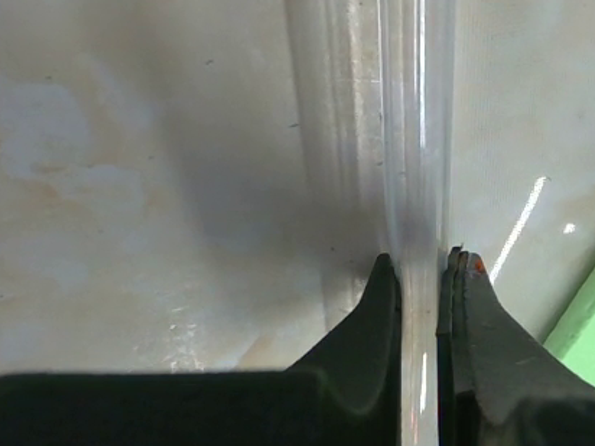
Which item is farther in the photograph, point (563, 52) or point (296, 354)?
point (296, 354)

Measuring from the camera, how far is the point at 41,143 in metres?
0.112

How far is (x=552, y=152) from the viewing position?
0.150 metres

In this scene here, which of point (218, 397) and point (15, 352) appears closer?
point (218, 397)

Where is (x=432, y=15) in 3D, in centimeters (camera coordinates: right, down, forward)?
(2.7, -4.2, 12.1)

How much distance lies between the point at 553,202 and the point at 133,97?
109mm

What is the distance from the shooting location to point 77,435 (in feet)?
0.117

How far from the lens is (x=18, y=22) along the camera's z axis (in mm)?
101

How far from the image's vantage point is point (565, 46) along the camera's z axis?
135 millimetres

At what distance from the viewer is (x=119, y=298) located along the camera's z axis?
0.433 ft

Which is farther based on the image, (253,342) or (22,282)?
(253,342)

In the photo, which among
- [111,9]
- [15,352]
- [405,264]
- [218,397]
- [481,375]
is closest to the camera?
[218,397]

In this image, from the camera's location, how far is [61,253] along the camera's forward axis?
123 millimetres

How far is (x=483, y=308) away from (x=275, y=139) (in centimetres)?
5.2

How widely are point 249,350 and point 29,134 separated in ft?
0.219

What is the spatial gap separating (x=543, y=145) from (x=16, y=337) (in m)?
0.120

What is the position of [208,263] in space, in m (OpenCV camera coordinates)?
(-0.017, 0.008, 0.134)

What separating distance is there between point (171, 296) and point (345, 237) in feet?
0.126

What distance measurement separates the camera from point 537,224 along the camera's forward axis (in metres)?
0.162

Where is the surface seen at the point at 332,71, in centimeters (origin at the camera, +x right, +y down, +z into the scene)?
(0.7, -2.9, 12.1)

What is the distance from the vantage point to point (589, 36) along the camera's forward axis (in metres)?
0.135

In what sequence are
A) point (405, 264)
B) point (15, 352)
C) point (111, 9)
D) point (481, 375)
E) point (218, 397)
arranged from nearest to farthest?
point (218, 397) < point (481, 375) < point (111, 9) < point (15, 352) < point (405, 264)
